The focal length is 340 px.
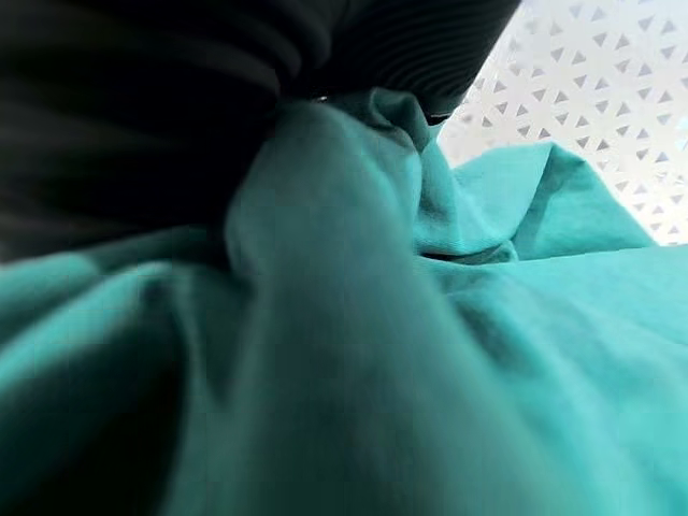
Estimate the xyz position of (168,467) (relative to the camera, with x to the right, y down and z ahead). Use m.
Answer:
(-0.034, 0.041, 0.072)

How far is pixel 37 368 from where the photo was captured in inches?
2.62

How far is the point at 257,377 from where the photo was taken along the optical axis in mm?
78

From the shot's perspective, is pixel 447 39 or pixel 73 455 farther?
pixel 447 39

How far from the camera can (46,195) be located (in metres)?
0.063

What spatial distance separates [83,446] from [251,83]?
0.271 feet

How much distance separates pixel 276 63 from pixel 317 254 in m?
0.047

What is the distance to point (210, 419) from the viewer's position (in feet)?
0.246

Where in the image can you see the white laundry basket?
[602, 96]

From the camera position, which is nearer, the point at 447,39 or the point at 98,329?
the point at 98,329

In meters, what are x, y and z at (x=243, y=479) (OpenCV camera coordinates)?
(-0.017, 0.042, 0.069)

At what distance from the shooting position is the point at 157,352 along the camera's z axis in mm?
68

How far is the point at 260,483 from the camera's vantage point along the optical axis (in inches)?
2.67

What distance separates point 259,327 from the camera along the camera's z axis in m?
0.082

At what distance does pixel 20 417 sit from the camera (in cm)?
6.2

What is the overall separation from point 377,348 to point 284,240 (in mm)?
36

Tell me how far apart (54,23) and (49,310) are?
56mm
